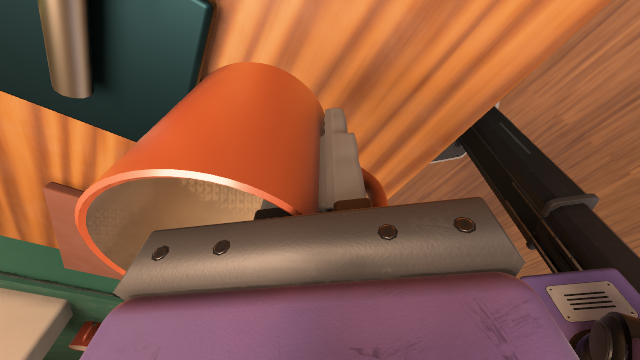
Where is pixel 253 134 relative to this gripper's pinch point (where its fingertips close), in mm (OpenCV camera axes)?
(-23, 14, -66)

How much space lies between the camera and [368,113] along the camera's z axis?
1.220 feet

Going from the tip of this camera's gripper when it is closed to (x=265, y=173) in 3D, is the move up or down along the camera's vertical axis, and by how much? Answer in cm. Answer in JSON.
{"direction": "down", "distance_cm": 2.7}

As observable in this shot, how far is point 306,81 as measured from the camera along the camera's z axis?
13.43 inches

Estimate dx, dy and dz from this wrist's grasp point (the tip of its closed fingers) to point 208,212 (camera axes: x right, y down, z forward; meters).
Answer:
(-0.068, 0.049, 0.001)

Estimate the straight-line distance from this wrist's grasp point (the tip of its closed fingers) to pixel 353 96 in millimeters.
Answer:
227

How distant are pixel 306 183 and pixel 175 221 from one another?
0.087 meters

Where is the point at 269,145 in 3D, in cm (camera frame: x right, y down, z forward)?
(-1.7, -1.2, 8.5)

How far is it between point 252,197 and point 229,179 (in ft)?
0.361

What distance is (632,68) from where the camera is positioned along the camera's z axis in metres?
1.215

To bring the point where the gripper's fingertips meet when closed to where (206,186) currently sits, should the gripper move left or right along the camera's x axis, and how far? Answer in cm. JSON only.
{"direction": "left", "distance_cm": 7.2}

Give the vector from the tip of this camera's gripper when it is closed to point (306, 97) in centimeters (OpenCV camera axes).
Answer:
(-0.8, -1.4, -1.9)

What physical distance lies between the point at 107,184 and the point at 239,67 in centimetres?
8.4

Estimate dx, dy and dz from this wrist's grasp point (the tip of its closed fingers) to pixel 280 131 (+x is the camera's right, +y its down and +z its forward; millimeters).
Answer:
(-15, 11, -56)

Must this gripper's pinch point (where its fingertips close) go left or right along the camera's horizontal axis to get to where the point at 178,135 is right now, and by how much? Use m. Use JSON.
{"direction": "left", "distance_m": 0.045}

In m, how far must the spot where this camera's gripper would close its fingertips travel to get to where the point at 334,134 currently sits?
0.035

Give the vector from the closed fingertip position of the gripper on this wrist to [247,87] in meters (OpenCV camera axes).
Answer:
(-0.032, -0.011, -0.042)

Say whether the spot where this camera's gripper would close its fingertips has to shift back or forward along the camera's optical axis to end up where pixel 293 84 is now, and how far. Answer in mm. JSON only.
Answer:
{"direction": "back", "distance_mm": 21}

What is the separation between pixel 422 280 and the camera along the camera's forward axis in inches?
2.04

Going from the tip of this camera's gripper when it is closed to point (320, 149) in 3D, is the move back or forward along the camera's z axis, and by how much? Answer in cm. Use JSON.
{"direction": "back", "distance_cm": 3.7}
